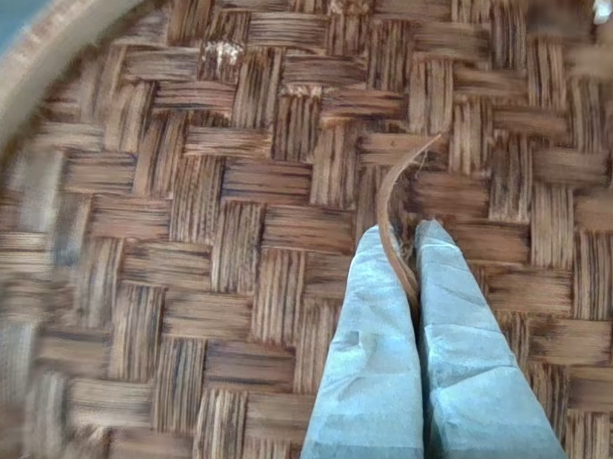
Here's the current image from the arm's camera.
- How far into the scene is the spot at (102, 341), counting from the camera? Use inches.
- Roughly 6.2 in
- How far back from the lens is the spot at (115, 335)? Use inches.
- Roughly 6.2 in
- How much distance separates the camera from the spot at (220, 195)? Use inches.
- Roughly 6.4 in
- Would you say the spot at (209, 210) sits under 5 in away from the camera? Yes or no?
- No
